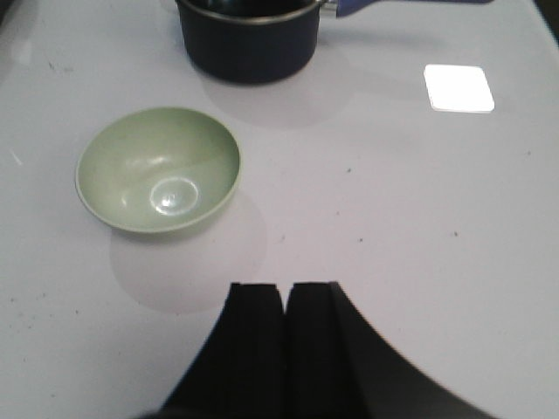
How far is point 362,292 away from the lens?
36.1 cm

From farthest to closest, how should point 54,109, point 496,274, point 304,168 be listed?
1. point 54,109
2. point 304,168
3. point 496,274

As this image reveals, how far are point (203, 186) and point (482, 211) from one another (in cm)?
26.9

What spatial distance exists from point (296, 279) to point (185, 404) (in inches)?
11.70

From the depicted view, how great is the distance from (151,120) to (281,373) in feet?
1.21

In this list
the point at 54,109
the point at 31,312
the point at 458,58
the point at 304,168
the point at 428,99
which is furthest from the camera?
the point at 458,58

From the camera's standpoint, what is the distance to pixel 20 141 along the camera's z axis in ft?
1.44

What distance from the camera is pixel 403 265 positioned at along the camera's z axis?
1.235ft

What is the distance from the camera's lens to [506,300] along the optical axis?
0.36m

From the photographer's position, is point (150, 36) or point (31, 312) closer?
point (31, 312)

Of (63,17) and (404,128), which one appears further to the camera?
(63,17)

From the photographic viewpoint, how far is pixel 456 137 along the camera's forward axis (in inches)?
18.28

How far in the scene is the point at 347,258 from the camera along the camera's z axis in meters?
0.38

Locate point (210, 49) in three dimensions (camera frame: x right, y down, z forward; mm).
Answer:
(-72, -163, 468)

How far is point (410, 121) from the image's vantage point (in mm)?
475

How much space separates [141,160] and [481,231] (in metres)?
0.33

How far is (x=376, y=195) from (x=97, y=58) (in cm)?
36.2

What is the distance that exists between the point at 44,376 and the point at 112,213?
13.9cm

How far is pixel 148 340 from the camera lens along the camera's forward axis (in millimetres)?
334

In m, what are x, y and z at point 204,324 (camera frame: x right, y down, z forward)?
(-0.057, 0.099, 0.342)

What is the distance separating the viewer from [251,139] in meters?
0.45

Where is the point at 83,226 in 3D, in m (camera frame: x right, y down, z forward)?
(-0.173, 0.024, 0.389)
